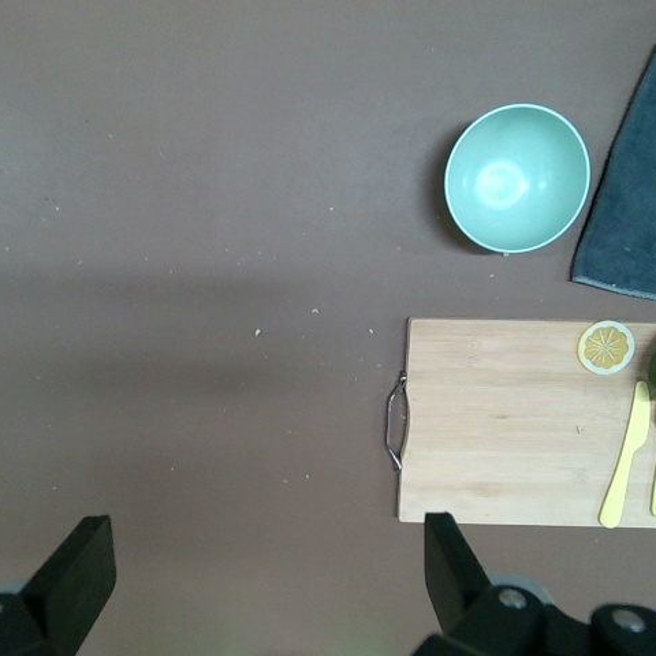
Q1. Ignore everything else; how wide is the lemon slice? In cm, please. Tell me briefly.
A1. Best guess: 5.8 centimeters.

